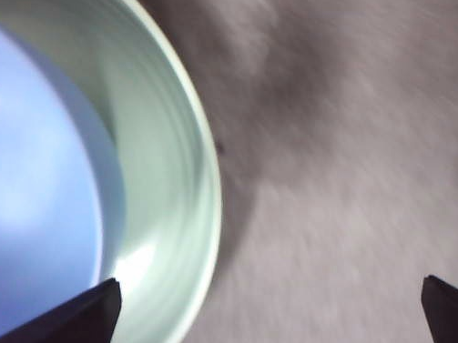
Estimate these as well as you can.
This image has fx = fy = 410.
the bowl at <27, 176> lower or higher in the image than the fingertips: higher
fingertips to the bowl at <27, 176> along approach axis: 2.8 inches
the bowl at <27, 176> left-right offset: left: 4.4 inches
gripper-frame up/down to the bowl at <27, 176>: up: 0.4 inches
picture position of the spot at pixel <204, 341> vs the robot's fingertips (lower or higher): lower
